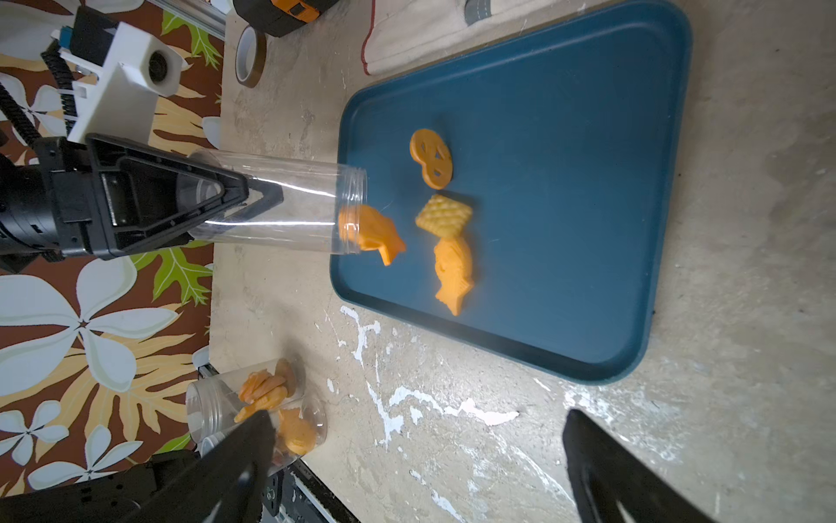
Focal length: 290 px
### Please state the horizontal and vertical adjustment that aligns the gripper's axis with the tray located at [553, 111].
9.6 cm to the right, 8.3 cm up.

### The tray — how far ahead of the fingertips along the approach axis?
17.0 cm.

